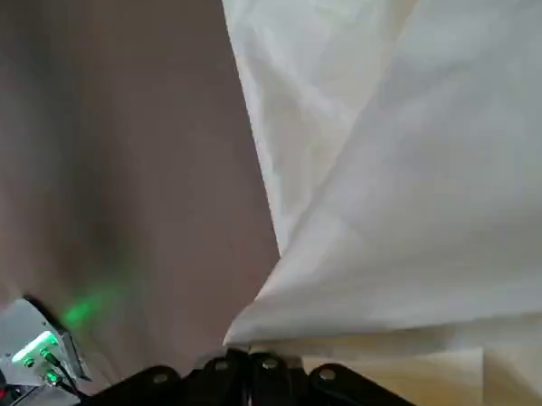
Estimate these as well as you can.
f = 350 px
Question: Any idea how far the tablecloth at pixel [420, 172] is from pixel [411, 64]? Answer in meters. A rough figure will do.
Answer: 0.06

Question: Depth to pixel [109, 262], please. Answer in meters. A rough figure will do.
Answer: 0.51

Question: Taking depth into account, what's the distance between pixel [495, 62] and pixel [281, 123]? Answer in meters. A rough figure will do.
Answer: 0.14

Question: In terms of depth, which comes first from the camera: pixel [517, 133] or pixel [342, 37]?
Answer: pixel [517, 133]

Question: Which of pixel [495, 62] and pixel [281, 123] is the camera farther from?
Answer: pixel [281, 123]

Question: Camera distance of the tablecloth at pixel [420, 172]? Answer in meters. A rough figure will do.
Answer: 0.21

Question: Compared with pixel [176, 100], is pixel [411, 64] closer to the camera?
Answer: Yep

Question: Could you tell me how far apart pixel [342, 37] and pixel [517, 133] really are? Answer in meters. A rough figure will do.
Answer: 0.12

